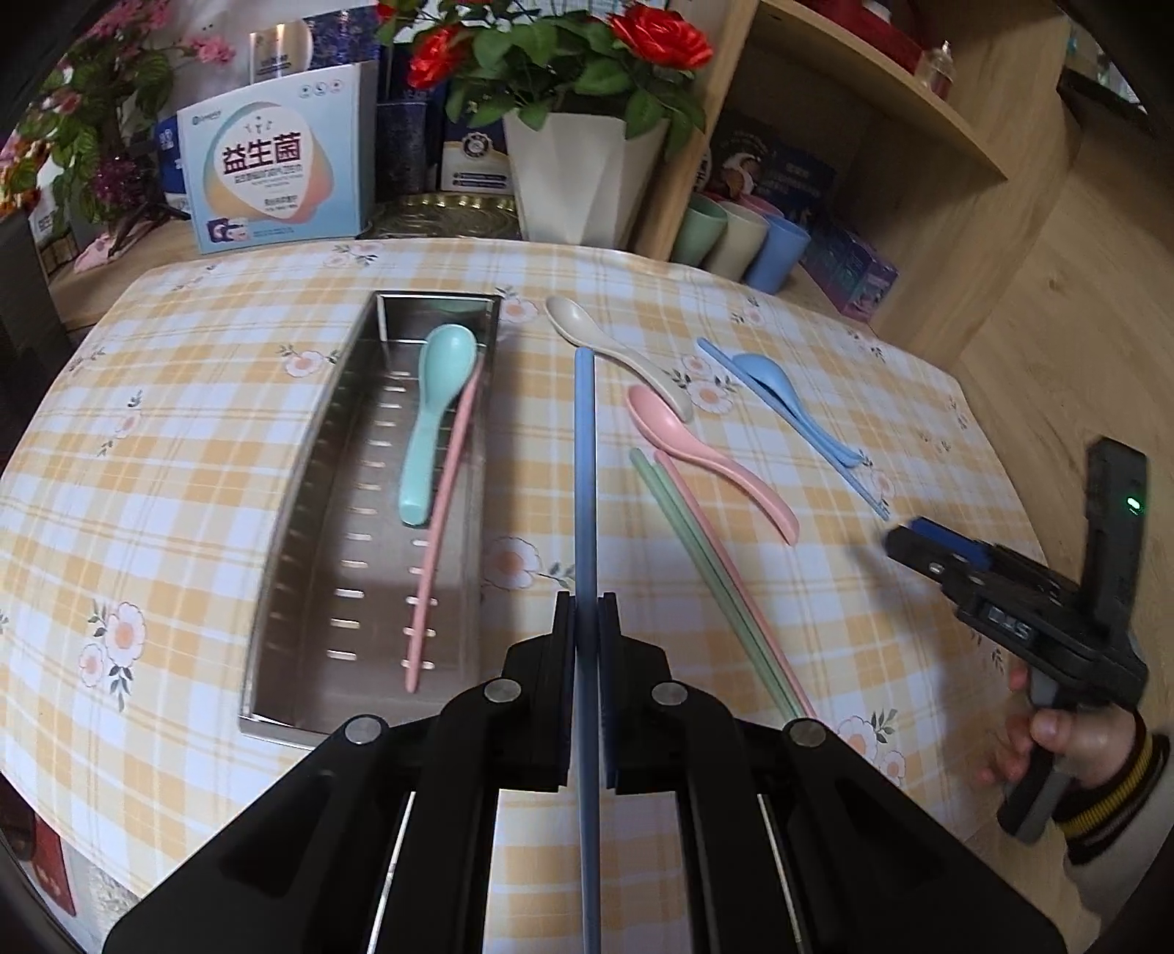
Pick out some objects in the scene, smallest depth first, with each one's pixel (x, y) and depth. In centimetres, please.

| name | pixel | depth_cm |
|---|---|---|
| metal tray | [328, 639] | 18.1 |
| pink chopstick | [417, 632] | 19.3 |
| mint green spoon | [448, 354] | 28.5 |
| pink spoon | [654, 419] | 30.4 |
| beige spoon | [571, 321] | 34.1 |
| blue spoon | [761, 368] | 36.1 |
| white flower pot | [577, 180] | 36.8 |
| green cup | [704, 221] | 42.2 |
| blue cup | [785, 243] | 48.1 |
| metal tray | [452, 215] | 52.0 |

